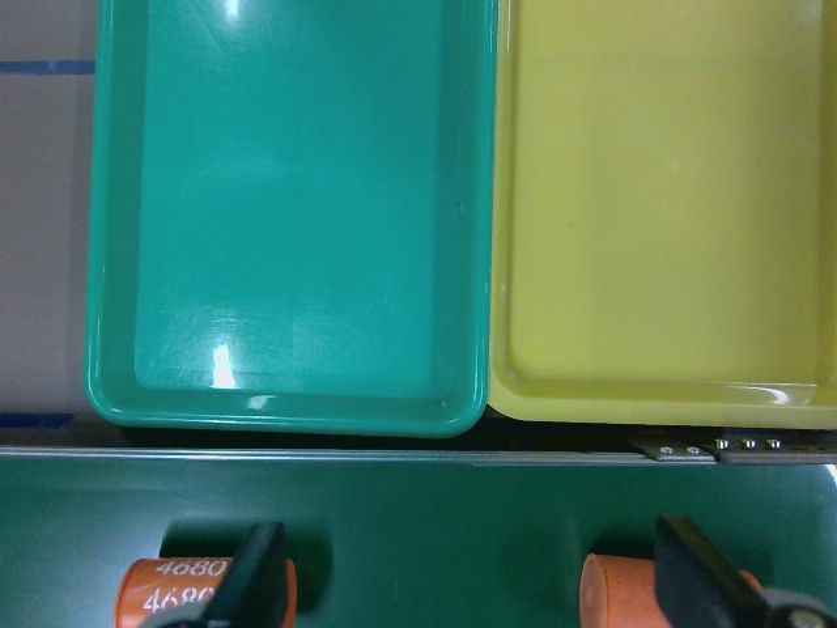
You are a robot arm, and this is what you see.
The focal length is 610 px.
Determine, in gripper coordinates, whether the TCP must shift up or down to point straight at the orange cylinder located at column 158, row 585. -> Down
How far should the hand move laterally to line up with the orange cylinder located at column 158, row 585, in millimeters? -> Left 142 millimeters
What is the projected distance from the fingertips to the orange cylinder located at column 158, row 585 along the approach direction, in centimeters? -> 12.9 centimeters
